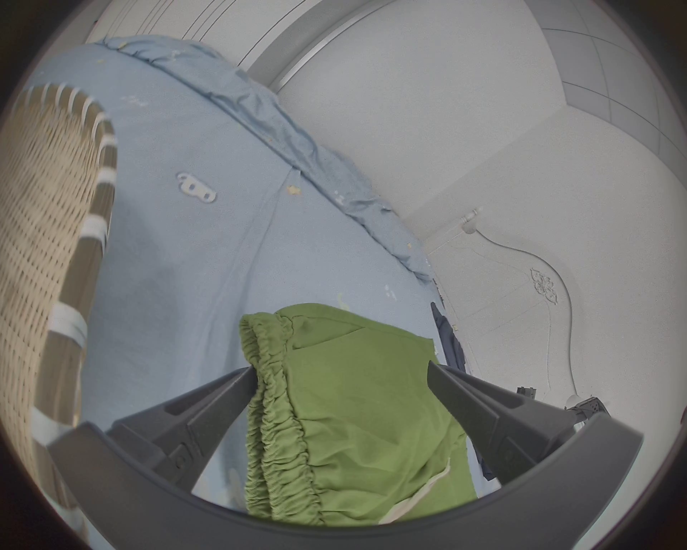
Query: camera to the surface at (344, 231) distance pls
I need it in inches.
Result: I'd say 16.1 in.
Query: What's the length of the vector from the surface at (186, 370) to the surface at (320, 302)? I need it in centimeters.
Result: About 15.2 cm.
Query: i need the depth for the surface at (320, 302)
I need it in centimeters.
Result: 21.7 cm.
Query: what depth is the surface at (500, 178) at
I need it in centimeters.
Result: The camera is 109.2 cm from the surface at (500, 178).
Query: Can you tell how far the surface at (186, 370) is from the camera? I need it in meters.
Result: 0.081 m from the camera.
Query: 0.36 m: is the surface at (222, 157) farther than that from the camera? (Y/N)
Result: N
